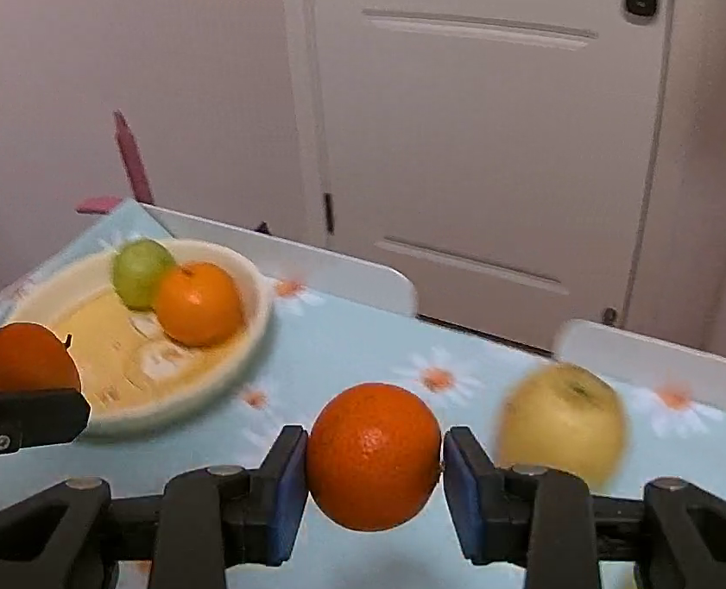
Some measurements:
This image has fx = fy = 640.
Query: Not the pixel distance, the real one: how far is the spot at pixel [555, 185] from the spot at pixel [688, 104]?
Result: 33.9 centimeters
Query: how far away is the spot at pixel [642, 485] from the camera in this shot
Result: 33.1 centimeters
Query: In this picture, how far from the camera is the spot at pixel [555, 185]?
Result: 129.5 centimeters
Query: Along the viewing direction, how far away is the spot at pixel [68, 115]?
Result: 97.5 centimeters
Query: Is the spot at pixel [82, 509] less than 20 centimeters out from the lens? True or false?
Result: true
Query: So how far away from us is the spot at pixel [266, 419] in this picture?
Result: 39.4 centimeters
